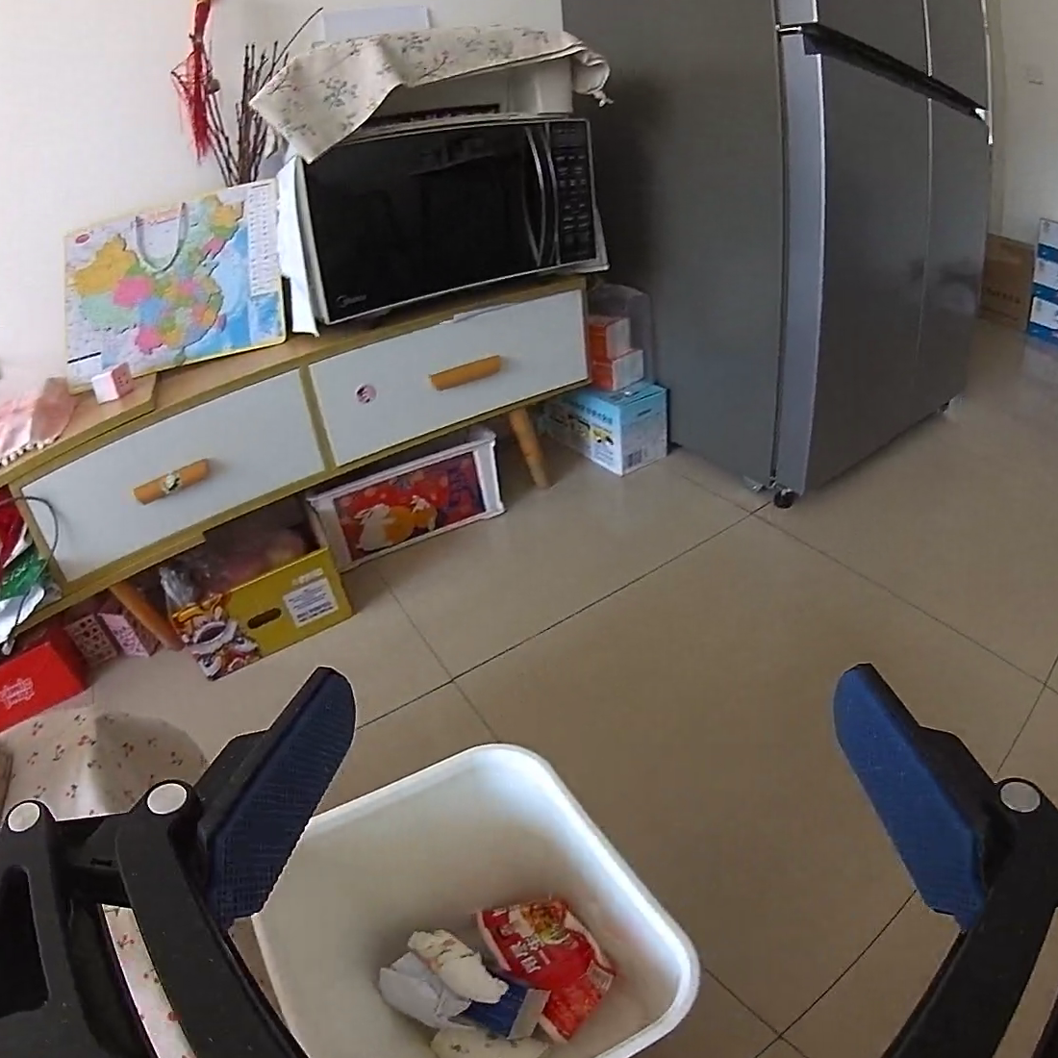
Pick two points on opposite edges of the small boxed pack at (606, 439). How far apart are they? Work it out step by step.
Actual size ≈ 16.3 cm
Opposite edges: (603, 390), (609, 470)
Size in the image = √((609 - 603)² + (470 - 390)²) = 80 px
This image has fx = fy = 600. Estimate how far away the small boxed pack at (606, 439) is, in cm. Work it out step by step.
Distance from the camera = focal length · actual size / size in the image = 600 · 16.3 / 80 = 122.2 cm
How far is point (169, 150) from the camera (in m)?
0.655
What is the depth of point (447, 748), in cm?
67.2
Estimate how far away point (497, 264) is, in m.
0.834
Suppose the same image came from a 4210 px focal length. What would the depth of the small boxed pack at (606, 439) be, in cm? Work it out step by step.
Distance from the camera = focal length · actual size / size in the image = 4210 · 16.3 / 80 = 857.8 cm
